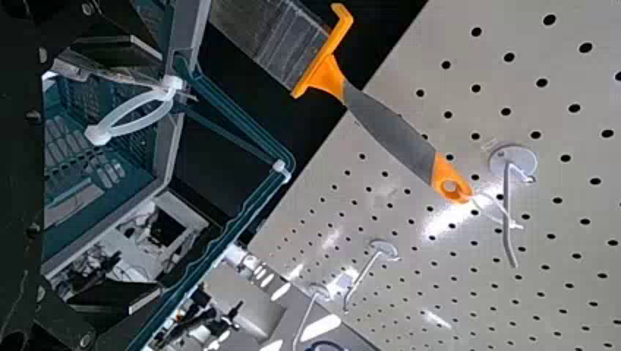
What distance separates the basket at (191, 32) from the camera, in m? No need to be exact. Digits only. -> 0.23
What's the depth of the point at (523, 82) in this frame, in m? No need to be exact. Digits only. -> 0.22
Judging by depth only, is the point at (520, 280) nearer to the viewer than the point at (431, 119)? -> no
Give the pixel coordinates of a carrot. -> not in this picture
